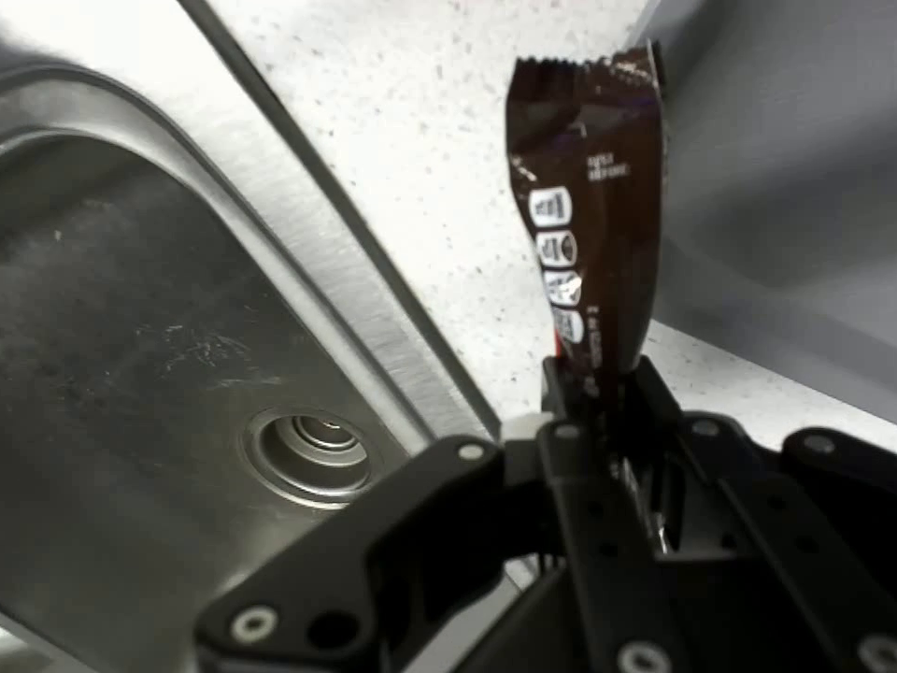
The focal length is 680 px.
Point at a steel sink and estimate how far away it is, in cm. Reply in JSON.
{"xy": [105, 308], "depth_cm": 42.8}
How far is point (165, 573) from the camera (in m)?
0.572
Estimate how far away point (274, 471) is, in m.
0.540
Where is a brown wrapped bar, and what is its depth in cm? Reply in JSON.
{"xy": [590, 214], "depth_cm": 12.6}
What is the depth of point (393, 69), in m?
0.197
